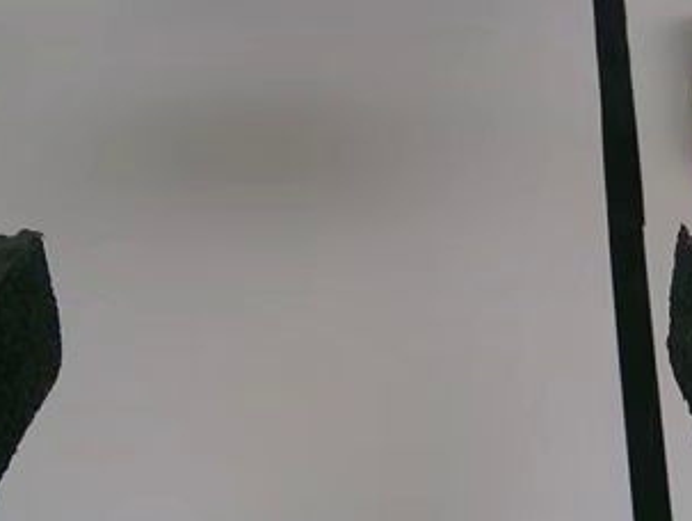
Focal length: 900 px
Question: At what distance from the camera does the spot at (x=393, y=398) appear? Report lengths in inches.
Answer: 17.2 in

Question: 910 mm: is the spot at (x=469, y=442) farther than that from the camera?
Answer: no

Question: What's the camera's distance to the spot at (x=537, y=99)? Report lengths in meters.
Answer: 0.489 m

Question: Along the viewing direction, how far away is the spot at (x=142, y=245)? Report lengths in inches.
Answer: 18.6 in

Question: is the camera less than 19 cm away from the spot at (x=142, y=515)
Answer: no

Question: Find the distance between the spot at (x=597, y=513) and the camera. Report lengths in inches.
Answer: 16.2 in

